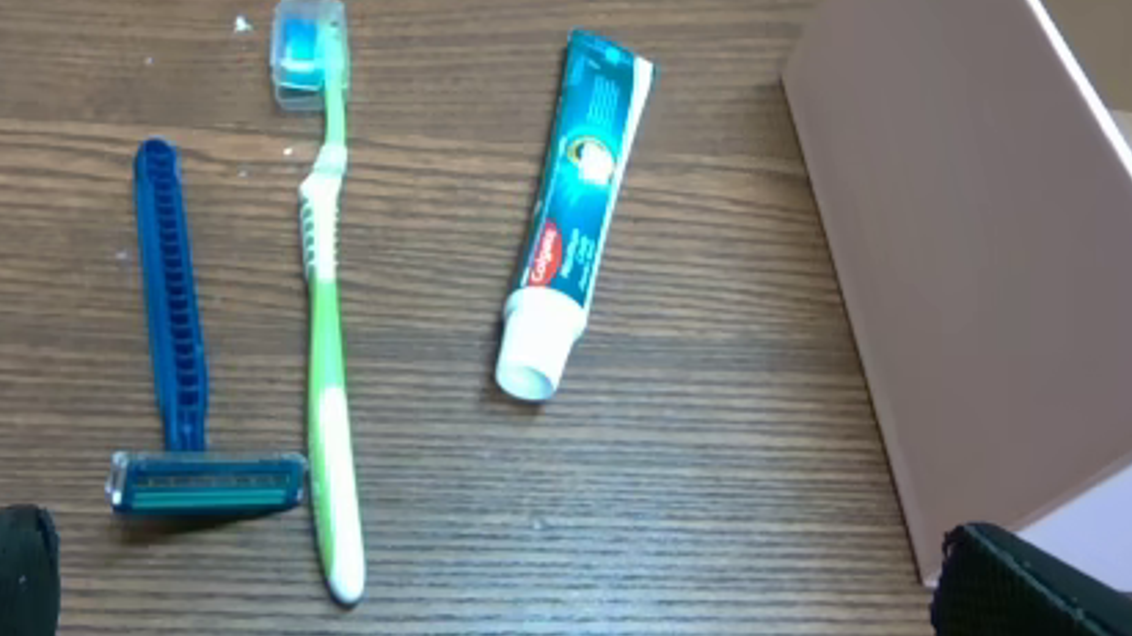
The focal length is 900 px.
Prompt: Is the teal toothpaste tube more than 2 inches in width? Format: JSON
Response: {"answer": false}

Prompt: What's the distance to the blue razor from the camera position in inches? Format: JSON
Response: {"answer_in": 8.6}

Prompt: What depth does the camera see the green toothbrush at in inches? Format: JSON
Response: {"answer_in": 9.0}

